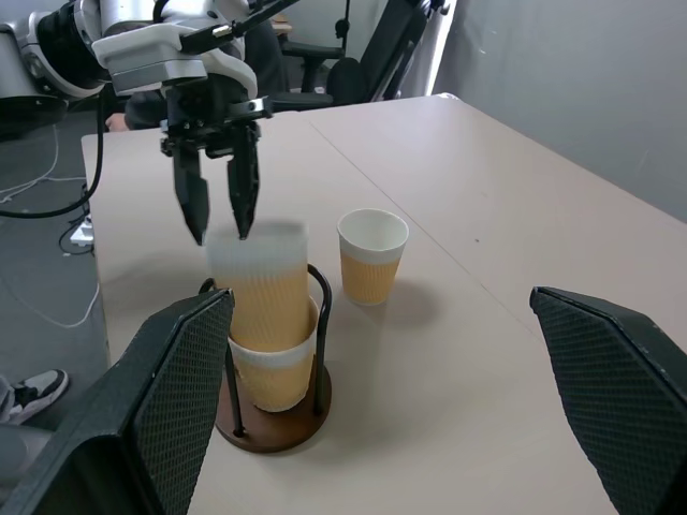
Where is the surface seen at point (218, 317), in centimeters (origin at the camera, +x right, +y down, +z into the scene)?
(-2.6, 1.2, 9.3)

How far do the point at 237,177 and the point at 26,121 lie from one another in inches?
8.08

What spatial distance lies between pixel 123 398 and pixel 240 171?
0.247 m

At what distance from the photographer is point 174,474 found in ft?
0.222

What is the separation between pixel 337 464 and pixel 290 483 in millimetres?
37

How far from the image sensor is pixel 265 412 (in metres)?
0.343

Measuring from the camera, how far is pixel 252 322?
0.899ft

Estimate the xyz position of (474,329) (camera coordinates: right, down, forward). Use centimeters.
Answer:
(14.0, 7.0, 43.8)

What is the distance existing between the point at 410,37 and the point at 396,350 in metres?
1.151

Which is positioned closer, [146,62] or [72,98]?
[146,62]

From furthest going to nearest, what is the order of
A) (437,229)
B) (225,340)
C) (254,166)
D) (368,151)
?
(368,151) > (437,229) > (254,166) > (225,340)

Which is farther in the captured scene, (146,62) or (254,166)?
(254,166)

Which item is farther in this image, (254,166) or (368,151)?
(368,151)

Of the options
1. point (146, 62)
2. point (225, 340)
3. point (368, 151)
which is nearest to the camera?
point (225, 340)

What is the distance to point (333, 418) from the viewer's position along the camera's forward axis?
1.147 ft

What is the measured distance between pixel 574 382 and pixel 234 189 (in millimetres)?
248

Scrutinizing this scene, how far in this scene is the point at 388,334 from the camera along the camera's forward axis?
423 mm

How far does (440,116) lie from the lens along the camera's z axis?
0.910 metres

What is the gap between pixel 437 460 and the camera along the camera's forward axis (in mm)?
329

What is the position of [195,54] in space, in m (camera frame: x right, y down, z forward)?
(-0.079, -0.115, 0.234)

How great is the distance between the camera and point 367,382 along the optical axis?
0.378 metres

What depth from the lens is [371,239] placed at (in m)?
0.442

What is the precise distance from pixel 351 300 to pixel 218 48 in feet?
0.911
